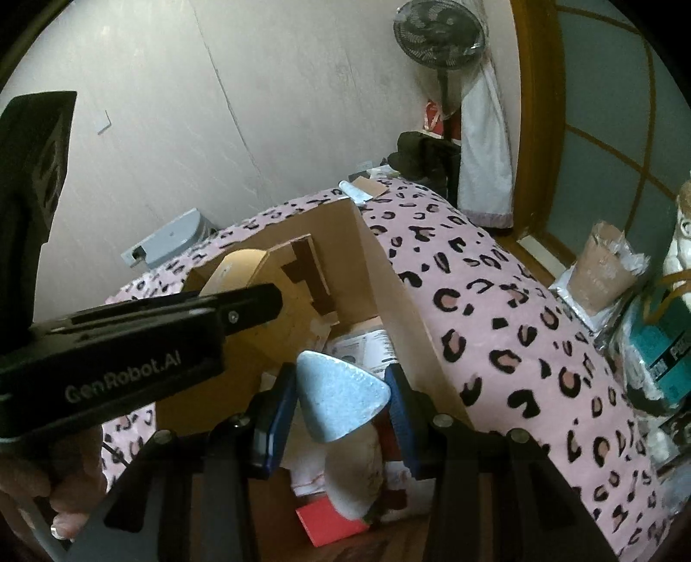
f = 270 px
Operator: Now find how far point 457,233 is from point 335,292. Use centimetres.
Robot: ~26 centimeters
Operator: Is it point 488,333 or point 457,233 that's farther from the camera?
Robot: point 457,233
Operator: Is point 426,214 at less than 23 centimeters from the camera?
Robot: no
